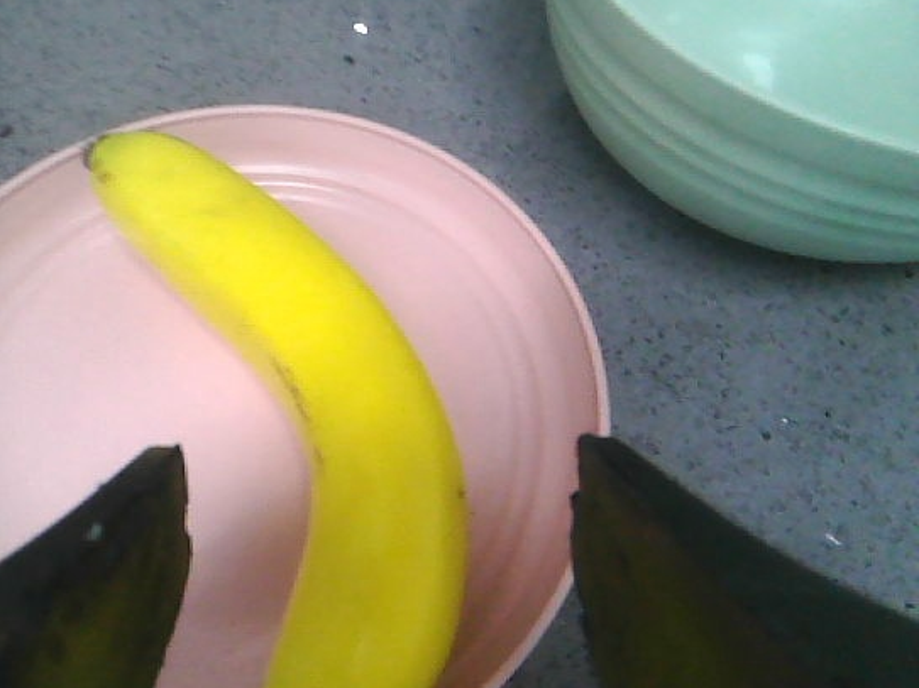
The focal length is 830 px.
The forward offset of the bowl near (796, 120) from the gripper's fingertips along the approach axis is 8.6 cm.
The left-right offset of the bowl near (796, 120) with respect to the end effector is 9.2 cm right.
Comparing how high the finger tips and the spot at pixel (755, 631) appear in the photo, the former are higher.
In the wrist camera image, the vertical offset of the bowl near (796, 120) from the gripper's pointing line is 4.5 cm up.
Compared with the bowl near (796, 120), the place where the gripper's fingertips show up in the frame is lower.
